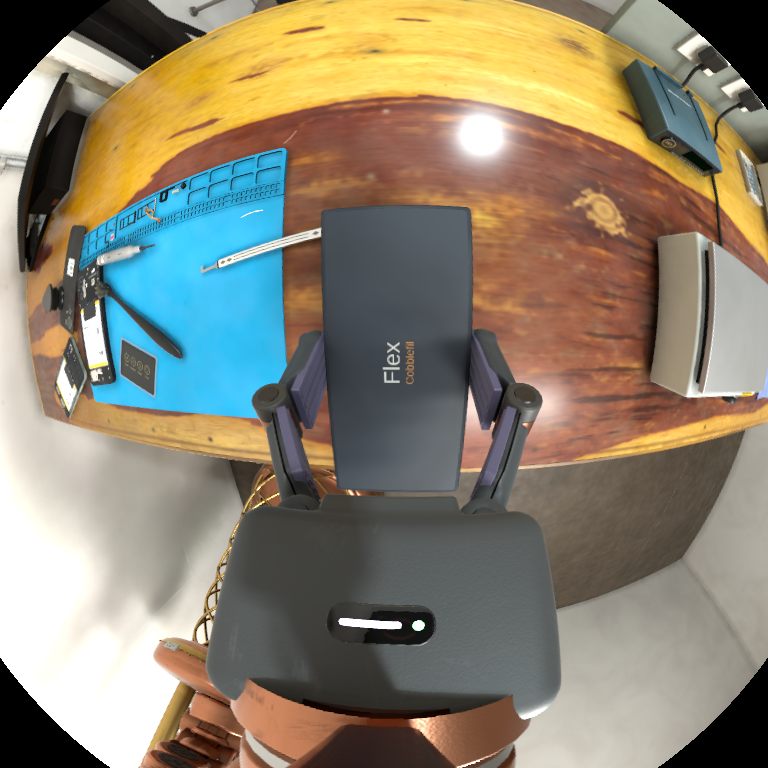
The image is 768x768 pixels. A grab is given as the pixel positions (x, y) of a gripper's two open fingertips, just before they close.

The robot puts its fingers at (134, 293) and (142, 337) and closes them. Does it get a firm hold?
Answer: No

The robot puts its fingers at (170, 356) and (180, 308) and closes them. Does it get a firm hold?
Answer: No

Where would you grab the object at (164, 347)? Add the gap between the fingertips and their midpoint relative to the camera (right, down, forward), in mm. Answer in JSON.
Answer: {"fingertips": [[135, 327], [141, 302]], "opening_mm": 31, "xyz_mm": [-272, -76, 225]}

